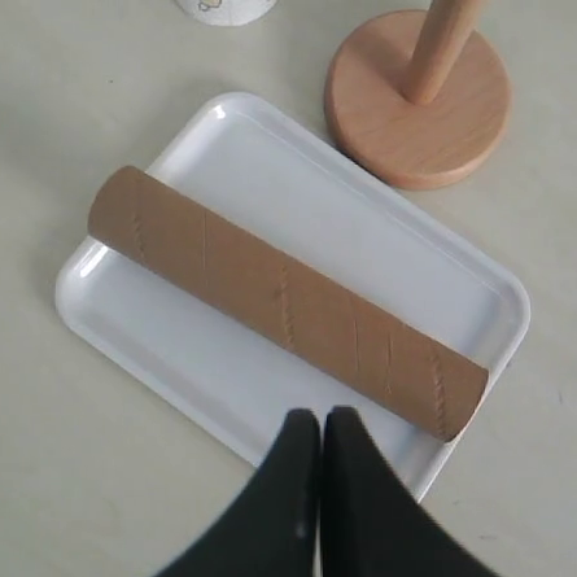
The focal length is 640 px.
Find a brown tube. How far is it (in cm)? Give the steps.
Pixel: (147, 221)
Opposite edges: (99, 194), (474, 411)
Span in pixels = sqrt((474 - 99)^2 + (411 - 194)^2) = 433 px
Physical span ≈ 24.6 cm
Depth = focal length * physical span / span in pixels = 640 * 24.6 / 433 = 36.4 cm
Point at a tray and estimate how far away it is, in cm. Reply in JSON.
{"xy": [243, 158], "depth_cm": 43.9}
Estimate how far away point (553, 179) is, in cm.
45.7
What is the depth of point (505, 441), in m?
0.41
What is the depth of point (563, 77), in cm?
47.8
